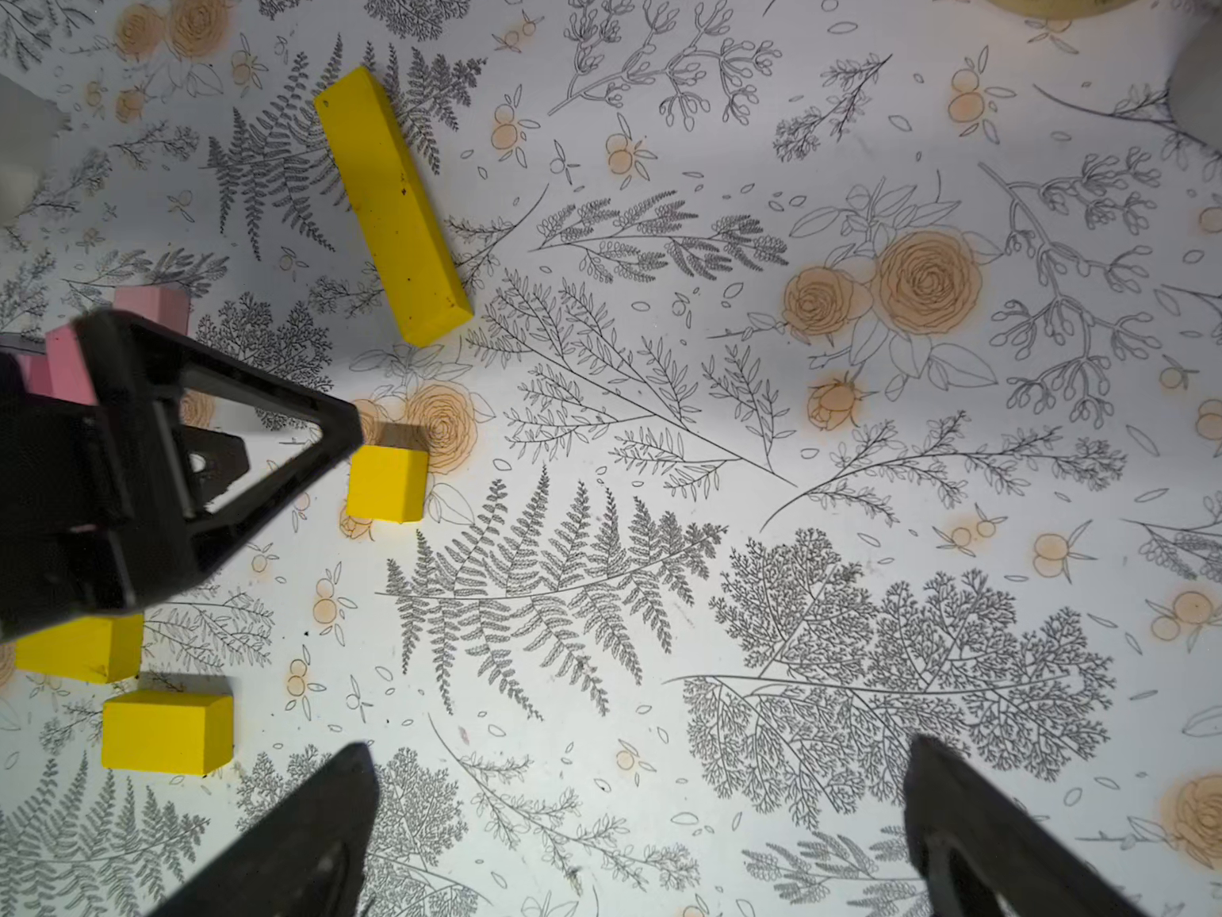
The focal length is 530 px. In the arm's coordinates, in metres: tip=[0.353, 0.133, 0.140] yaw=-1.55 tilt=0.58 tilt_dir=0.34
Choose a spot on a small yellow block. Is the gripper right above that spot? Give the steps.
Small yellow block: at (165, 731)
Going straight down, the gripper lands at: (701, 623)
Error right in the picture ≈ -0.255 m
Error up in the picture ≈ -0.056 m
Picture right, in the arm's axes = (cos(yaw), sin(yaw)) = (cos(-1.55), sin(-1.55)) = (0.021, -1.000)
Picture up, in the arm's axes = (-sin(yaw), cos(yaw)) = (1.000, 0.021)
Move = error right · picture right + error up · picture up = -0.255 · (0.021, -1.000) + (-0.056) · (1.000, 0.021) = (-0.061, 0.254) m
Goal = tip + move = (0.353, 0.133) + (-0.061, 0.254) = (0.292, 0.387) m
Length of the move = √((-0.061)² + 0.254²) = 0.261 m
Lined up (within 0.02 m)? 0.261 ≥ 0.02, so no
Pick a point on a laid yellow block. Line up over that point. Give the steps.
Laid yellow block: at (387, 480)
Going straight down, the gripper lands at: (701, 623)
Error right in the picture ≈ -0.138 m
Error up in the picture ≈ 0.056 m
Picture right, in the arm's axes = (cos(yaw), sin(yaw)) = (cos(-1.55), sin(-1.55)) = (0.021, -1.000)
Picture up, in the arm's axes = (-sin(yaw), cos(yaw)) = (1.000, 0.021)
Move = error right · picture right + error up · picture up = -0.138 · (0.021, -1.000) + 0.056 · (1.000, 0.021) = (0.053, 0.139) m
Goal = tip + move = (0.353, 0.133) + (0.053, 0.139) = (0.406, 0.272) m
Length of the move = √(0.053² + 0.139²) = 0.149 m
Lined up already (within 0.02 m)? 0.149 ≥ 0.02, so no
